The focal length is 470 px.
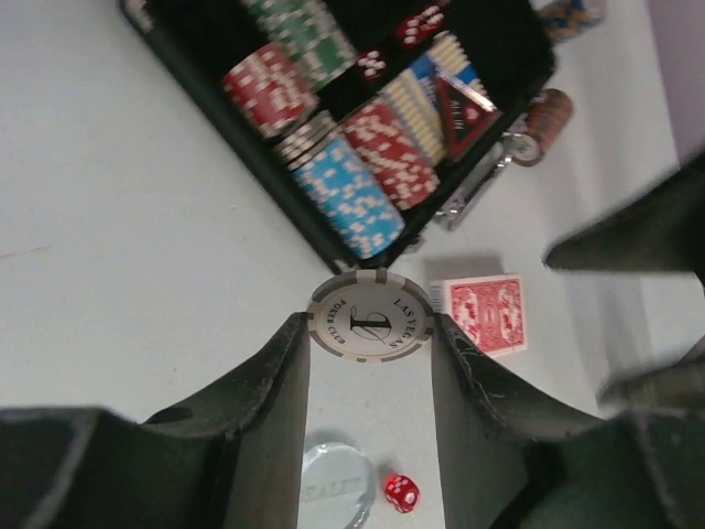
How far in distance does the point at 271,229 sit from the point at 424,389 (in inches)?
6.52

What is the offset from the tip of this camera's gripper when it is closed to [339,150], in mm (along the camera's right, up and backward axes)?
(-14, 83, -120)

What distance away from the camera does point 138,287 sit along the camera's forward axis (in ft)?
0.835

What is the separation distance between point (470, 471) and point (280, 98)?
0.725ft

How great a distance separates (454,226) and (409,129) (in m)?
0.087

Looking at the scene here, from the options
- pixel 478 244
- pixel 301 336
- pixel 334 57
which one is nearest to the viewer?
pixel 301 336

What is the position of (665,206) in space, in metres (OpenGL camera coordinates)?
(0.124, 0.023, -0.179)

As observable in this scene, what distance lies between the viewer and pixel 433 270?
36.5 cm

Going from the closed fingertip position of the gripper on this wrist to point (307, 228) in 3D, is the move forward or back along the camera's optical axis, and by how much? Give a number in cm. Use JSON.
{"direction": "forward", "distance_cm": 13.6}

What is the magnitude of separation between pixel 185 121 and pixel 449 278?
0.219m

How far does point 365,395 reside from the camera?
325 millimetres

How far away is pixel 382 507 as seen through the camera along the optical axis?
0.326 m

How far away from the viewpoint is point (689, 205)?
178mm

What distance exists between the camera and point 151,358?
0.256 meters

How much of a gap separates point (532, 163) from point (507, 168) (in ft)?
0.075

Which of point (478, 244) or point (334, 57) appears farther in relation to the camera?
point (478, 244)

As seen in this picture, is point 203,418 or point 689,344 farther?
point 689,344

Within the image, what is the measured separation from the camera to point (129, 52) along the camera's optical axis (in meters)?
0.259

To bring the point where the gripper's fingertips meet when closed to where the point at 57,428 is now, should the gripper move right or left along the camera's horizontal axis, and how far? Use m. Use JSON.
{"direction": "left", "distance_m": 0.028}

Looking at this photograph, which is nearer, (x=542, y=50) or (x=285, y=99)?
(x=285, y=99)

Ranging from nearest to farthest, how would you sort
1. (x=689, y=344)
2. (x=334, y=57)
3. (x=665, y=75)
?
(x=334, y=57), (x=689, y=344), (x=665, y=75)

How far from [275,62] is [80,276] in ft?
0.481

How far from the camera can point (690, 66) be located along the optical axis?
24.74 inches

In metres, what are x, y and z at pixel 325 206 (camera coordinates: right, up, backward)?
(-0.015, 0.034, -0.278)

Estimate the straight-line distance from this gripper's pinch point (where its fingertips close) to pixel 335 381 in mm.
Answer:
175

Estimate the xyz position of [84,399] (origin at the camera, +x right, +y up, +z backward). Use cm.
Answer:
(-13.1, -6.6, -23.8)

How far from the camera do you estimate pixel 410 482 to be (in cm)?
32.3
